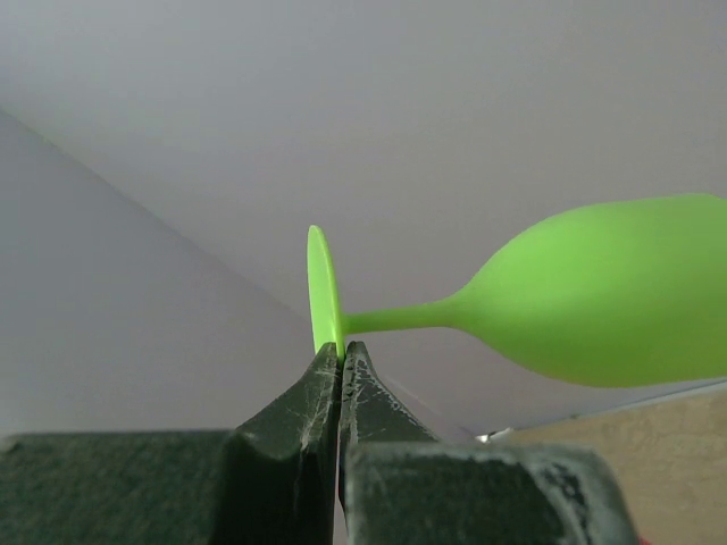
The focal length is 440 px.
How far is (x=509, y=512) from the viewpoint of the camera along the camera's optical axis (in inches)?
1.16

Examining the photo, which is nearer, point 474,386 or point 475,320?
point 475,320

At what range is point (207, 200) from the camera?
463 millimetres

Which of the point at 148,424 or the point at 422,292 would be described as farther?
the point at 422,292

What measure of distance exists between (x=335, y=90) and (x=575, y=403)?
1.679 ft

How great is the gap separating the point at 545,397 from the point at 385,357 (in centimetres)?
23.0

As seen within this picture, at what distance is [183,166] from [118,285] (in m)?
0.13

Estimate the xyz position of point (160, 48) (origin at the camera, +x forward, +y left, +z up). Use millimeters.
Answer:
(356, 170, 186)

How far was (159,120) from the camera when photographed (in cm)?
40.3

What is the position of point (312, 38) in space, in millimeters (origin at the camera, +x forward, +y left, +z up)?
(333, 43, 181)

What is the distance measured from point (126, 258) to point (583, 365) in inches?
17.36

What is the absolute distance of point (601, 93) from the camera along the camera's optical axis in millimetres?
321

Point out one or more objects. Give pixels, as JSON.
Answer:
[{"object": "glass", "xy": [613, 295]}]

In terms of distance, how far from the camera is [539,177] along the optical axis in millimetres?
378

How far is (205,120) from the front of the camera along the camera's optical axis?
1.299 ft

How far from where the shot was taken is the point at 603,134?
0.34 m

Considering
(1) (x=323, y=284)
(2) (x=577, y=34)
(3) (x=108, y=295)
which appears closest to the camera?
(1) (x=323, y=284)

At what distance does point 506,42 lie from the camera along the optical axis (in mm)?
312
